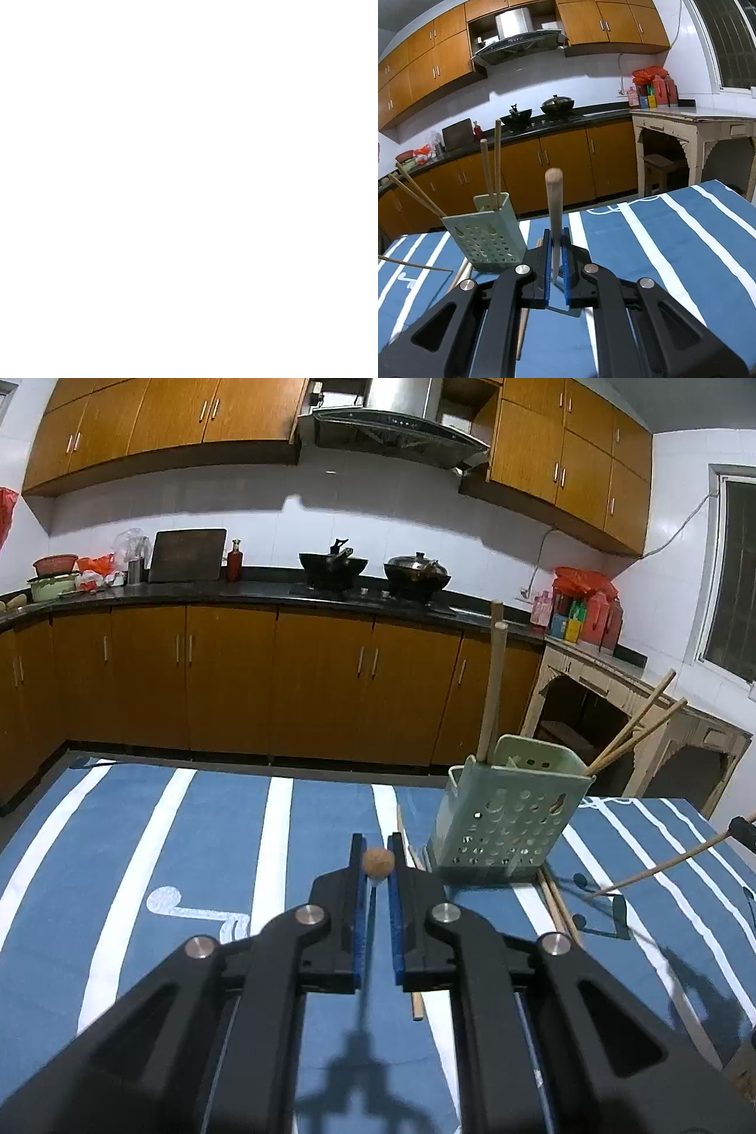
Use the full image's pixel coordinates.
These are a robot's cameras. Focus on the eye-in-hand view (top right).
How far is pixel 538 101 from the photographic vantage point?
176.1cm

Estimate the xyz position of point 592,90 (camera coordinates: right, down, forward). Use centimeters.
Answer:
(29.3, -107.6, 175.9)

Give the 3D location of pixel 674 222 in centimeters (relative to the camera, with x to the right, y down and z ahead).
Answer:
(24.8, 7.7, 35.5)

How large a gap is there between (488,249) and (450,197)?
5.206 feet

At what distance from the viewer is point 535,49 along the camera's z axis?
142.9cm

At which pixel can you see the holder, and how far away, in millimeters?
[486, 233], 274 millimeters

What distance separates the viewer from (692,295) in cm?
19.0

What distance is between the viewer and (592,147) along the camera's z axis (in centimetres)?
144.7

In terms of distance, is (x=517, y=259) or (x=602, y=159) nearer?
(x=517, y=259)

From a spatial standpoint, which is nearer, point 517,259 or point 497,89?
point 517,259

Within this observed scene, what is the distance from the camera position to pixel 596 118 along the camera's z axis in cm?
135.8

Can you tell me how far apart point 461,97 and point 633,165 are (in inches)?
79.46

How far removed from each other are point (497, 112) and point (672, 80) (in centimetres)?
196.8

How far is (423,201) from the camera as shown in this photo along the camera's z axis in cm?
23.5

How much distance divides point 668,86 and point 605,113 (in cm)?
79.6

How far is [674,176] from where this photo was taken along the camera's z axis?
3.948ft

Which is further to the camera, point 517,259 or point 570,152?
point 570,152

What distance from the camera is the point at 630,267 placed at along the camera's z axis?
0.282 meters
